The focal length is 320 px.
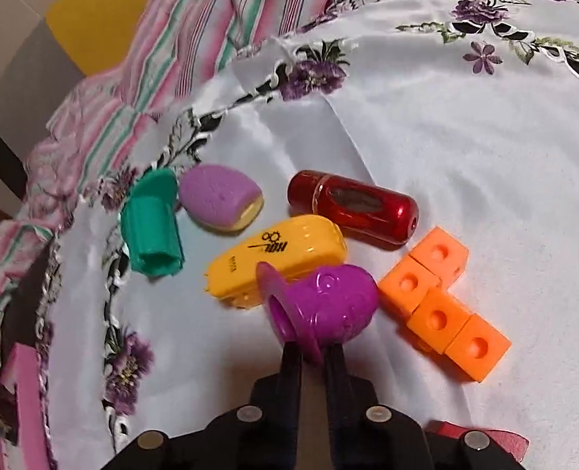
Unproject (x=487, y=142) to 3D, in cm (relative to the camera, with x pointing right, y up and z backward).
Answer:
(11.7, 5.9, -16.0)

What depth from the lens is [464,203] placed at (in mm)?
149

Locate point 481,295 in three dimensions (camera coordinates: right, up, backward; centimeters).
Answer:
(8.6, -2.6, -12.3)

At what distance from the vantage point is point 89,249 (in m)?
0.299

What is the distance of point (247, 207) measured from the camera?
20.0 cm

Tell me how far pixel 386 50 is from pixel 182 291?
244 millimetres

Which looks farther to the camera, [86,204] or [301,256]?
[86,204]

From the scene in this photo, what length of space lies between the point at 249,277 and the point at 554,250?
0.152 metres

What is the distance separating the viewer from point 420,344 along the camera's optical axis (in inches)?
4.83

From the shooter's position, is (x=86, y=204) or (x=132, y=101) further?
(x=132, y=101)

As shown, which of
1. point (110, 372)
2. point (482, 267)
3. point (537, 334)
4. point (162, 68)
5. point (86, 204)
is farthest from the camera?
point (162, 68)

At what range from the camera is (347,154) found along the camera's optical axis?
196 millimetres

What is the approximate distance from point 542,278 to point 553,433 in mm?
71

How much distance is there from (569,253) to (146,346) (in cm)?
25.7

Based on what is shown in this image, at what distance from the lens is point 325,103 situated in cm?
23.3

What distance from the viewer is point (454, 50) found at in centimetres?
19.6

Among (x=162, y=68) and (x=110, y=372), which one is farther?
(x=162, y=68)

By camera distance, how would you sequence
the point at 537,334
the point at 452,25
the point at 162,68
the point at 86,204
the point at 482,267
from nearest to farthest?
the point at 537,334, the point at 482,267, the point at 452,25, the point at 86,204, the point at 162,68

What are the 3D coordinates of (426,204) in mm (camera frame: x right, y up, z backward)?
(72, 18, -158)

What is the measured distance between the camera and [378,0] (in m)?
0.308

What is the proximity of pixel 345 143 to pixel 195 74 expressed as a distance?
1.380 ft

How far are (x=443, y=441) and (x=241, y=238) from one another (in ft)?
0.545

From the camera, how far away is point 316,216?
0.157m
